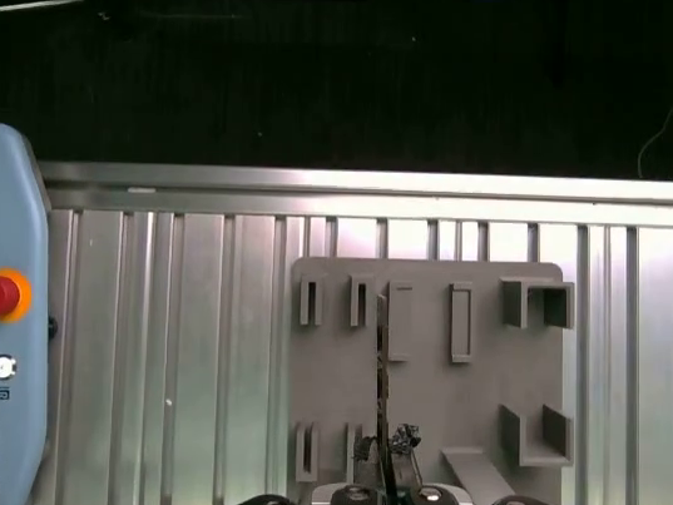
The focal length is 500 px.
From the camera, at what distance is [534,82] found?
117.1 cm

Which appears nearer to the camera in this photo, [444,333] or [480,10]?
[444,333]

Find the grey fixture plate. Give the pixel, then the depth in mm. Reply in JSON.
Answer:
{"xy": [478, 387], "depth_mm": 372}

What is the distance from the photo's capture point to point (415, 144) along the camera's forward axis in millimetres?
1165

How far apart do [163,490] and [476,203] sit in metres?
0.326

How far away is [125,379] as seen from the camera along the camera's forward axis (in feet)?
1.253

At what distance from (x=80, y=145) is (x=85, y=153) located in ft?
0.068

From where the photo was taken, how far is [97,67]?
3.868 ft

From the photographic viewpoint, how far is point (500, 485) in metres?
0.306

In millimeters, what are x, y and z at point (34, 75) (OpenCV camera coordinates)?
(-714, -419, 1182)

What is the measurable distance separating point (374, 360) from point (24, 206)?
273 mm

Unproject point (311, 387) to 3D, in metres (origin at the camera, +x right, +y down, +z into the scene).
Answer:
(-0.019, 0.102, 0.375)

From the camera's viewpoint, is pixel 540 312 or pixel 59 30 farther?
pixel 59 30

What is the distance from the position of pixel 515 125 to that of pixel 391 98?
30.3cm

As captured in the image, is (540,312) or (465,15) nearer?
(540,312)

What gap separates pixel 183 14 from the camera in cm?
118.4

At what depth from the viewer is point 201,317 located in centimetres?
38.4

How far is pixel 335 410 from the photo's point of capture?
37.3 cm
